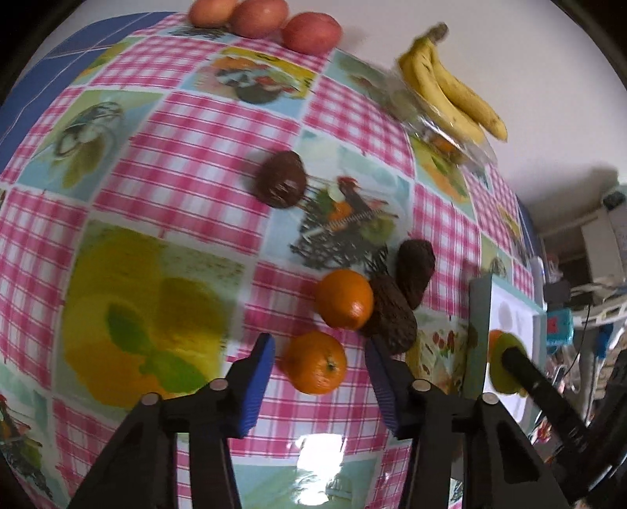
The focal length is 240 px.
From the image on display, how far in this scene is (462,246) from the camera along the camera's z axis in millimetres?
229

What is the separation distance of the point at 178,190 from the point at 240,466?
0.572 ft

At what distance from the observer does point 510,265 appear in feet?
0.93

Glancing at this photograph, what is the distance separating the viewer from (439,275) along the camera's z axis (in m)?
0.21

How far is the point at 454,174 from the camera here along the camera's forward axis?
267mm

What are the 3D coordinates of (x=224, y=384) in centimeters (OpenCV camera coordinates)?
(-3.2, 3.8, 7.3)

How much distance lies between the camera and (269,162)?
12.9 centimetres

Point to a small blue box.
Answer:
(559, 327)

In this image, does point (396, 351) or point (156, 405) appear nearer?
point (156, 405)

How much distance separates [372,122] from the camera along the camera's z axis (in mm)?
213

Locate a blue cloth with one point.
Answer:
[75,42]

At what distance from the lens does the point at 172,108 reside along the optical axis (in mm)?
130

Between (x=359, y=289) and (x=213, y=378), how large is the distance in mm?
94

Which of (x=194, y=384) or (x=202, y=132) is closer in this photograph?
(x=194, y=384)

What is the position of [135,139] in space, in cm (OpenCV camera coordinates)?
(-13.1, -9.8, 11.6)

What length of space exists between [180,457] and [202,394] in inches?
3.13

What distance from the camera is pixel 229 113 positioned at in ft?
0.49

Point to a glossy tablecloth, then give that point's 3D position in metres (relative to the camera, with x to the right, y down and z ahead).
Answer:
(195,129), at (-0.089, -0.106, 0.137)

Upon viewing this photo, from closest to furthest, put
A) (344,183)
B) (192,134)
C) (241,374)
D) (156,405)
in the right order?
(156,405)
(241,374)
(192,134)
(344,183)

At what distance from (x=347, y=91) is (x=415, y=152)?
0.11 meters
